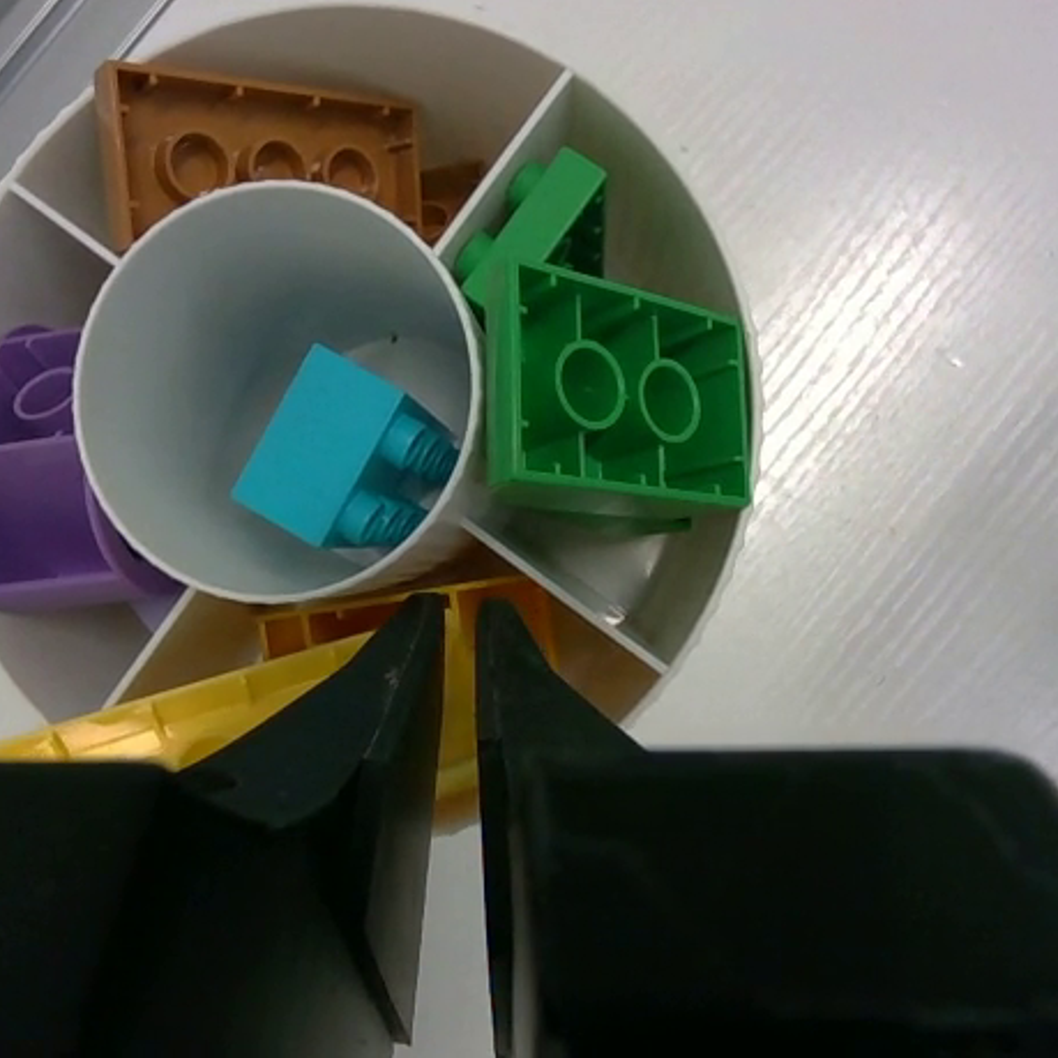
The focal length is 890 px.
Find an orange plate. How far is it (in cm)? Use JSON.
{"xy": [245, 148], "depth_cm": 16.9}
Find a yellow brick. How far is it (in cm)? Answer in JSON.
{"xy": [141, 724], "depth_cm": 14.2}
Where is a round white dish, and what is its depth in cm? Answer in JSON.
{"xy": [671, 206], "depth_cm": 15.2}
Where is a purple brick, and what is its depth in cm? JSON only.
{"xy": [26, 471], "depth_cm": 15.1}
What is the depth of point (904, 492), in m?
0.230
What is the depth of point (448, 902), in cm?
23.7
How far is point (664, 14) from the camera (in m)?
0.246
